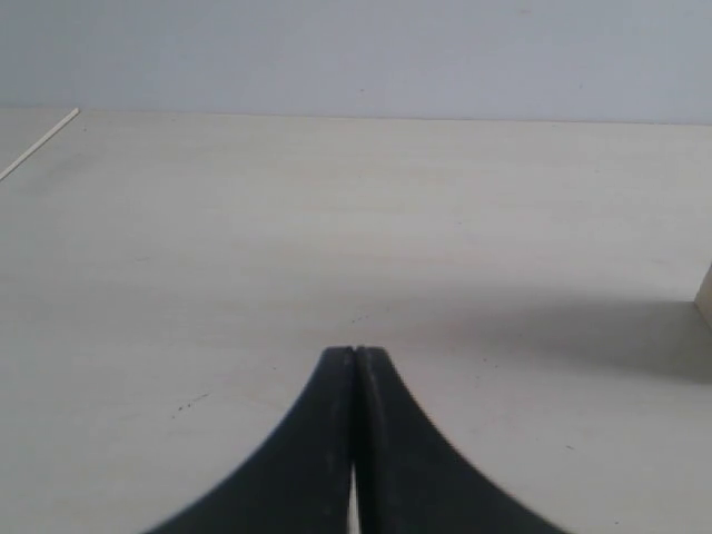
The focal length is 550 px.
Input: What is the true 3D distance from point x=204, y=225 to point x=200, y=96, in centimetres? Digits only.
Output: 25.4
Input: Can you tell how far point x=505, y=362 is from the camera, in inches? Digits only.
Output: 13.8
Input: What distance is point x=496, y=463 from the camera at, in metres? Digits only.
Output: 0.293
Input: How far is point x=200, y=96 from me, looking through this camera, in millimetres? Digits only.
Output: 667
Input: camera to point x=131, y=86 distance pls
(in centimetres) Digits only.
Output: 66.4
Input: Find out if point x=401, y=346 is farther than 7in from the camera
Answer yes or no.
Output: Yes
